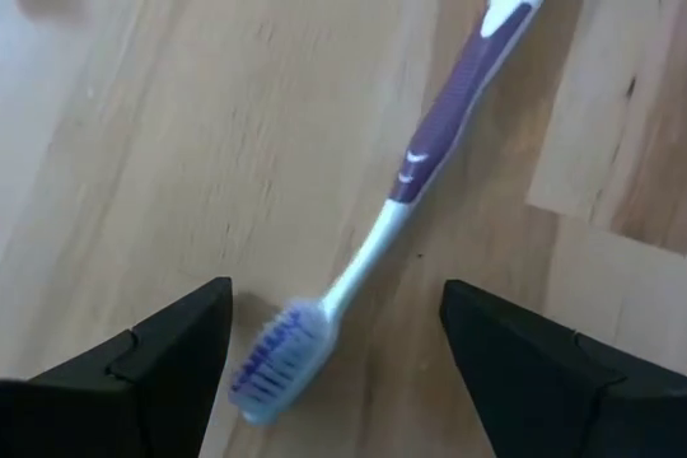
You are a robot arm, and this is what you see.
To touch the purple toothbrush located at (402,191), the robot must shift its gripper 1 inch right, 1 inch up and 0 inches forward.
